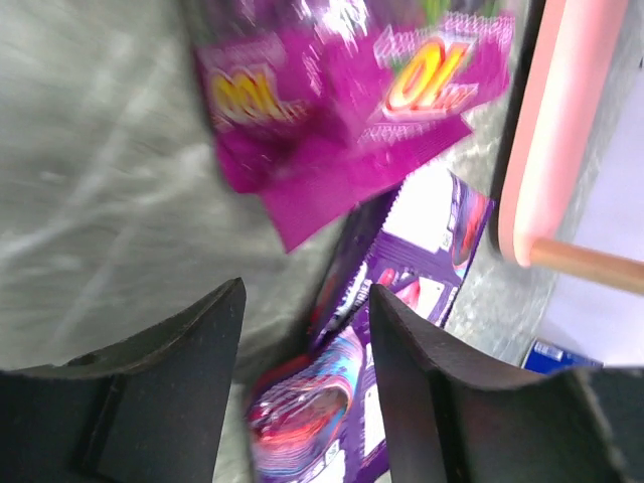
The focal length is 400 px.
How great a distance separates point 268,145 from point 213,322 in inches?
2.58

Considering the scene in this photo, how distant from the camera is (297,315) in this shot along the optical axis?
0.221 m

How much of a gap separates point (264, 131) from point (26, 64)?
0.069 meters

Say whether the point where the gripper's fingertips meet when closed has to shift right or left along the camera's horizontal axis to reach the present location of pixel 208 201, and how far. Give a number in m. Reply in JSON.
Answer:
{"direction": "left", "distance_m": 0.040}

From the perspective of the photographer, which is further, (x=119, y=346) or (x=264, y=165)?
(x=264, y=165)

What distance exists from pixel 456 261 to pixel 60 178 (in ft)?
0.793

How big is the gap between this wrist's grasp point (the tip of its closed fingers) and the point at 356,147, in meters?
0.056

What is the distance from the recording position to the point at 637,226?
651 mm

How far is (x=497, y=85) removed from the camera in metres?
0.176

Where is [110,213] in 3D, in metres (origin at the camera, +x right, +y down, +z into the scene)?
(-0.073, -0.011, 0.136)

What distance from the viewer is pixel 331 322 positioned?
20.5 centimetres

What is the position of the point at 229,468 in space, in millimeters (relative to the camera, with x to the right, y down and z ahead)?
(-51, 125, 218)

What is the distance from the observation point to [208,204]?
163 millimetres

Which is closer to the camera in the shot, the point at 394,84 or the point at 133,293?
the point at 394,84

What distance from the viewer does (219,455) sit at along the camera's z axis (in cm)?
20.9

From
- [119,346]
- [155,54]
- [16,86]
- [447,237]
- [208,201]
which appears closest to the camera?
[119,346]

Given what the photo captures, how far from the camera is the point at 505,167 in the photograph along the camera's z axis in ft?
1.215

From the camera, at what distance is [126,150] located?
0.441 ft

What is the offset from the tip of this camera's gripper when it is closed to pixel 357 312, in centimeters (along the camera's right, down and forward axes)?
(2.6, 1.9, 6.5)

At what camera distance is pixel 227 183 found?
166mm

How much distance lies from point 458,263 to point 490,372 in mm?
230

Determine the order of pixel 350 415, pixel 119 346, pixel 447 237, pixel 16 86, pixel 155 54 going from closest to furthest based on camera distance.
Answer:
1. pixel 119 346
2. pixel 16 86
3. pixel 155 54
4. pixel 350 415
5. pixel 447 237

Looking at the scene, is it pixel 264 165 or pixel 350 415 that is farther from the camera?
pixel 350 415

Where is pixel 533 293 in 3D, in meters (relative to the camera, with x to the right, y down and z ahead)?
(0.316, 0.073, 0.579)

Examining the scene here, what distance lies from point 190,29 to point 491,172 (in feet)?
0.961

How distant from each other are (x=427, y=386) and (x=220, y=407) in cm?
7.4

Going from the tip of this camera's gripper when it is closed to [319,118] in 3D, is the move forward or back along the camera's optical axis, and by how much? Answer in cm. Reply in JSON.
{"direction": "back", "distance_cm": 3.2}
